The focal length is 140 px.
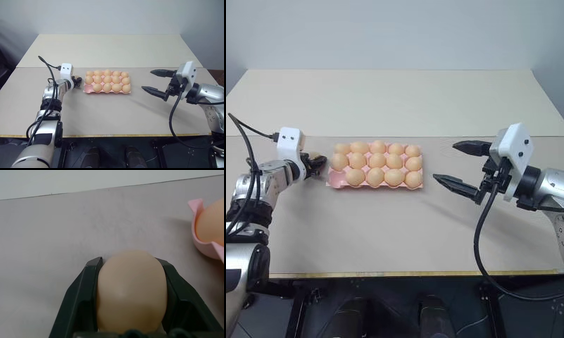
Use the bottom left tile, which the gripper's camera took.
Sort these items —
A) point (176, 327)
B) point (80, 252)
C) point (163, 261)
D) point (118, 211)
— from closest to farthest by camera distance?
point (176, 327)
point (163, 261)
point (80, 252)
point (118, 211)

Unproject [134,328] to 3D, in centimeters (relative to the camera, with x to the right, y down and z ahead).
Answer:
(1.0, 3.3, 6.1)

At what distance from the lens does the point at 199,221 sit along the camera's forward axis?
0.093 meters

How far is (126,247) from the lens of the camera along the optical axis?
11.3cm

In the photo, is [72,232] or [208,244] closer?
[208,244]

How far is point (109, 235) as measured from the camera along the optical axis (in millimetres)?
119

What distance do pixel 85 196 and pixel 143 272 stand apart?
0.113 meters

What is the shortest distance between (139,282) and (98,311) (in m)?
0.024

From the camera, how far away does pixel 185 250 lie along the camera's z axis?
0.107m

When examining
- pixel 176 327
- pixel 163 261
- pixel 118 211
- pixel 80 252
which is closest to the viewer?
pixel 176 327

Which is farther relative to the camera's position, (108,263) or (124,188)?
(124,188)

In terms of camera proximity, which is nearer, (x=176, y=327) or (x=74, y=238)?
(x=176, y=327)

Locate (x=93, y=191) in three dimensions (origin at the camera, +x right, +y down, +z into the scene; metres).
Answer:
(-0.020, -0.068, 0.147)

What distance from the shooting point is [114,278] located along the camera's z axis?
0.066m

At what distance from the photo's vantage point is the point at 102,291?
0.218 feet

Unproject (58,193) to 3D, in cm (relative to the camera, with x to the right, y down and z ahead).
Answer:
(-6.0, -6.8, 15.1)

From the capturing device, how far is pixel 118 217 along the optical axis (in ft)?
0.422

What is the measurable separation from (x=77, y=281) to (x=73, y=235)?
0.060 meters

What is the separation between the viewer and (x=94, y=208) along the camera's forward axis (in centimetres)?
13.6

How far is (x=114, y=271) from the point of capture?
0.069m

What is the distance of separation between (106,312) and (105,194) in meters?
0.121

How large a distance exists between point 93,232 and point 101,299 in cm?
7.0
